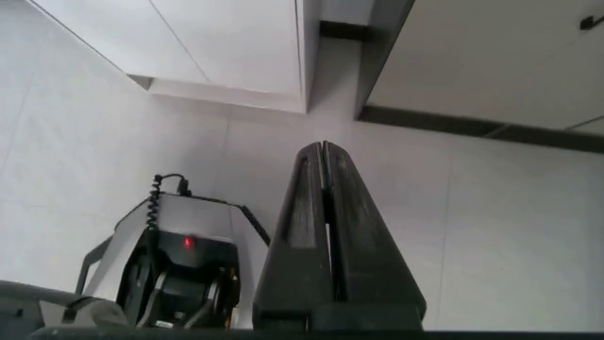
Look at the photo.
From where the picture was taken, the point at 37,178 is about 112.7 cm away.
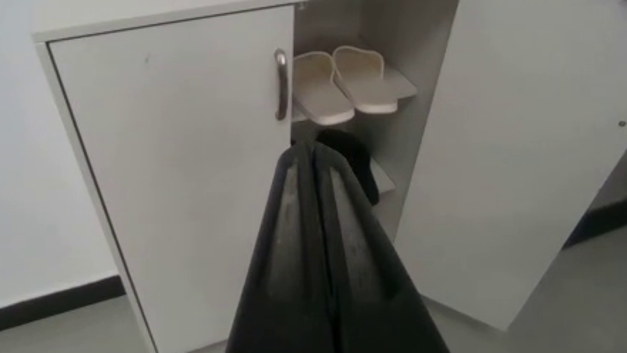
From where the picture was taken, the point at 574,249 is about 120.7 cm away.
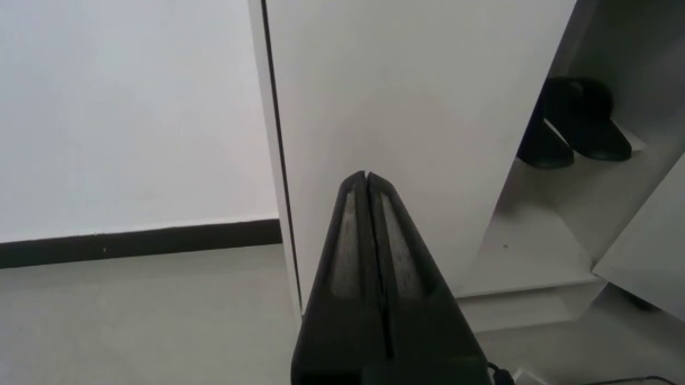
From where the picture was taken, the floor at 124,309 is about 64.0 cm away.
